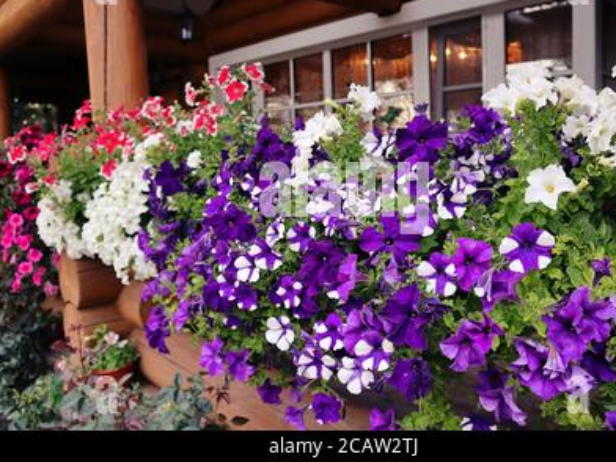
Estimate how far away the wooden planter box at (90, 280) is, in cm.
238.3
